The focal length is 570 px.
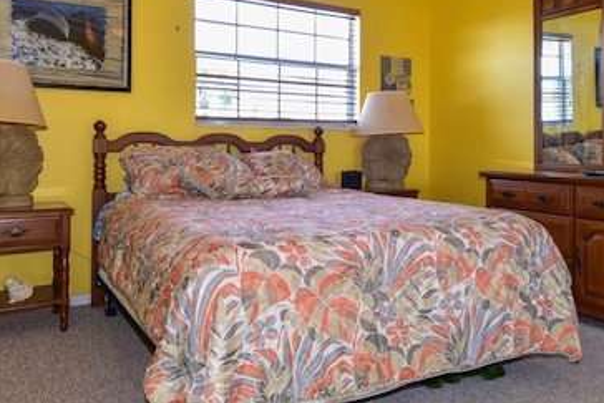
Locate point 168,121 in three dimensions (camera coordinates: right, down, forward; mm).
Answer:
(-923, -563, 3997)

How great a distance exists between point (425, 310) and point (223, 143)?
7.71 ft

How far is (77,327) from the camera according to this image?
11.0ft

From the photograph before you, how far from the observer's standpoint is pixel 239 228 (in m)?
2.23

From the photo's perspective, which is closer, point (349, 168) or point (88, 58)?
point (88, 58)

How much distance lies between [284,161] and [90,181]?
1262 mm

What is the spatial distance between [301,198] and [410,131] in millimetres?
1207

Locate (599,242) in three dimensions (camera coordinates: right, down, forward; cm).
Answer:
(165, 23, 307)

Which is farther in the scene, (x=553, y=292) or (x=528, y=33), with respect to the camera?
(x=528, y=33)

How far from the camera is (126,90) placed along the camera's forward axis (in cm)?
384

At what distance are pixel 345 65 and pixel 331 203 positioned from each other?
1956mm

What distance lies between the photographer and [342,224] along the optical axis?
2.30m

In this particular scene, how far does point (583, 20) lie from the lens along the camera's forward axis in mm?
3581

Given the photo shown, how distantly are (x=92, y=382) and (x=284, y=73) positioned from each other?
2.66 metres

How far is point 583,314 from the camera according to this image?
3265 mm

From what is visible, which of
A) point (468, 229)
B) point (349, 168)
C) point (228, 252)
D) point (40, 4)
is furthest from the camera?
point (349, 168)

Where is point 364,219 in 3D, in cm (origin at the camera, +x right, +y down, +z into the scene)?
(27, 7, 242)

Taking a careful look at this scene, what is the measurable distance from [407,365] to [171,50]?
110 inches

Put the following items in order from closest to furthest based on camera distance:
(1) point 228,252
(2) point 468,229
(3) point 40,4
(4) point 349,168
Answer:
(1) point 228,252, (2) point 468,229, (3) point 40,4, (4) point 349,168

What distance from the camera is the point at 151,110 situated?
394cm

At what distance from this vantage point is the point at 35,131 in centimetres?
360

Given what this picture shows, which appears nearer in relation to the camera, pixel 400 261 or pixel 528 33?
pixel 400 261

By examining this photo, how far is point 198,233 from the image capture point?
2.17m
